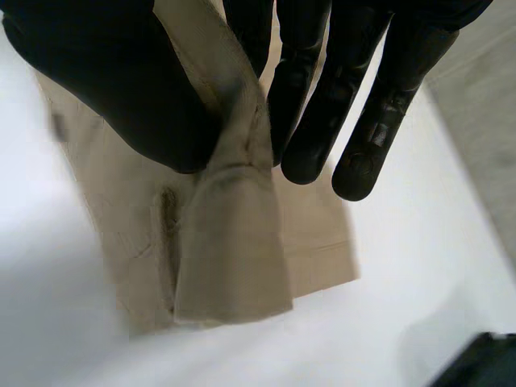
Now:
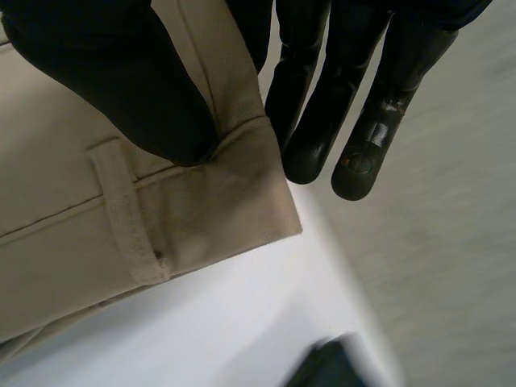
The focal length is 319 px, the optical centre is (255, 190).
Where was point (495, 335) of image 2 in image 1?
out of view
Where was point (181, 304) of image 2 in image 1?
[363, 278]
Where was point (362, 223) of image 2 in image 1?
out of view
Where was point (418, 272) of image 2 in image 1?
out of view
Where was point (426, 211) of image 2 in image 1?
out of view
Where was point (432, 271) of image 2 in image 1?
out of view
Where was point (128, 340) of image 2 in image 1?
[330, 299]
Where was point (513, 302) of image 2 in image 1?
out of view
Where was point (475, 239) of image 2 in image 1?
out of view
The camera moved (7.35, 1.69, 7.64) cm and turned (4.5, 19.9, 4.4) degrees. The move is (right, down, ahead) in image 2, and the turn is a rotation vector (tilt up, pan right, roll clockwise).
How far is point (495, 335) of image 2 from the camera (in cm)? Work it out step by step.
Match in image 1: out of view, so can't triangulate
Estimated depth ≈ 54.0 cm
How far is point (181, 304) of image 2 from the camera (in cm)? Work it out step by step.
Match in image 1: (363, 278)
Lens distortion: small
Corrected for the turn = (363, 278) rotated by (-4.5, -19.9, -4.4) degrees = (257, 296)
Parallax in x = 257 - 181 = 76 px
Pixels from centre = 257 - 255 = 2 px
Depth = (focal length · move right - pixels from centre · move ahead) / parallax = (319 · 7.35 - 2 · 7.64) / 76 = (2344.65 - 15.28) / 76 = 2329.37 / 76 = 30.6 cm
